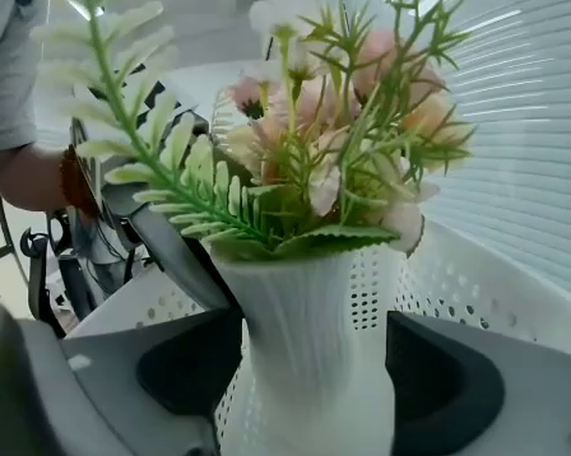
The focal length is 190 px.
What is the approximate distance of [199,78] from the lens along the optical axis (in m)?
2.048

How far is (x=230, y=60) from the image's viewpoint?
6.631 ft

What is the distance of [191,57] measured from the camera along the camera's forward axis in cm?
195.6

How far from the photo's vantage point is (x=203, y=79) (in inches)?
81.00

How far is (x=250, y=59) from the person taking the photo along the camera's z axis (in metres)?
2.038
